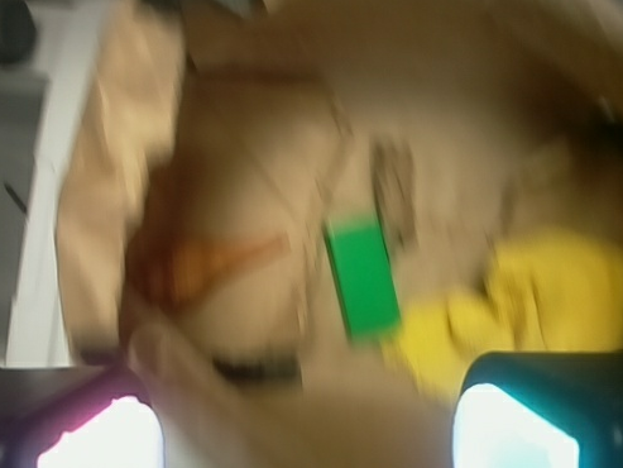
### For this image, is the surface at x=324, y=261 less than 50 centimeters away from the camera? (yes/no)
Yes.

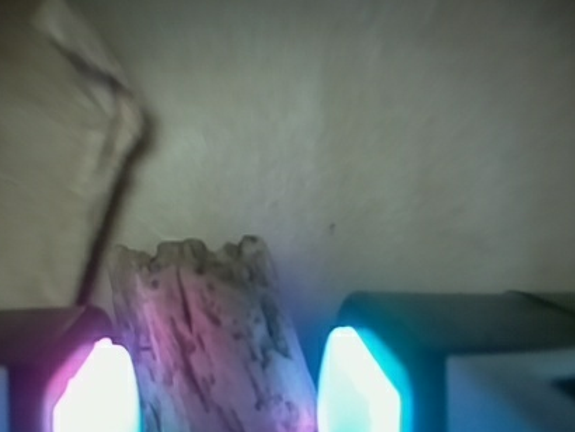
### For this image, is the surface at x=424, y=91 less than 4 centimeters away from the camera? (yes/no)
No.

